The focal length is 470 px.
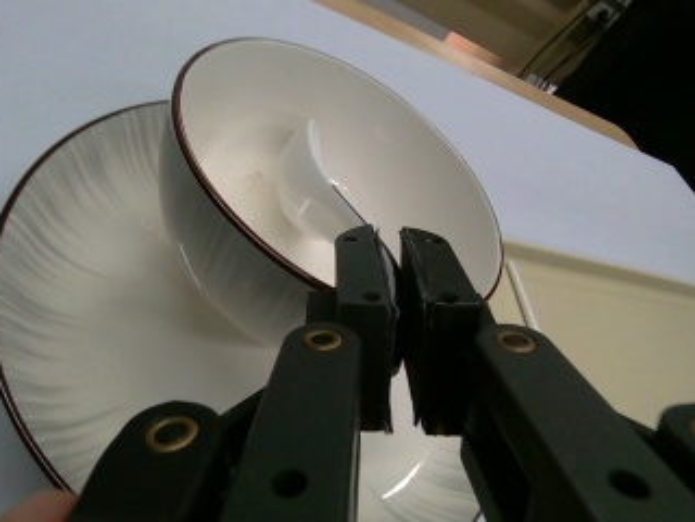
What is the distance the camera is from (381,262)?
0.093m

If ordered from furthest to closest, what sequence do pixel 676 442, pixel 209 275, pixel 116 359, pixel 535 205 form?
pixel 535 205 → pixel 116 359 → pixel 209 275 → pixel 676 442

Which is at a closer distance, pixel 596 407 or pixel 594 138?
pixel 596 407

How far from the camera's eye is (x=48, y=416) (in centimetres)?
11.3

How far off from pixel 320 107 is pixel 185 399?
11.5cm

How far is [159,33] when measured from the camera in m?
0.255

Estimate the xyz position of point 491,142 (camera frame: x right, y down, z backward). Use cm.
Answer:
(12.2, -10.0, -40.0)

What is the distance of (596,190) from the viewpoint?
1.519ft

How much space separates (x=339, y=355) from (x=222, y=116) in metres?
0.118

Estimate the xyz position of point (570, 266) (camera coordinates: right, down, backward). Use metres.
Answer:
(0.151, 0.004, -0.322)

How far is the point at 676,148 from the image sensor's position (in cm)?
116.8

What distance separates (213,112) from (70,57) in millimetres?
108

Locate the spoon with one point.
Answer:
(302, 185)

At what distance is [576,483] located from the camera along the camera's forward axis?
48 millimetres

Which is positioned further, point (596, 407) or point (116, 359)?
point (116, 359)

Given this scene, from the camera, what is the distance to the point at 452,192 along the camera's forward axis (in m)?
0.181

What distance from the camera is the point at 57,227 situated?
142 millimetres

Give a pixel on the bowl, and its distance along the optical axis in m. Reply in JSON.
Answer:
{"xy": [207, 229], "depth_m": 0.108}

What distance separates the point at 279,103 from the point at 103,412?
11.7 centimetres
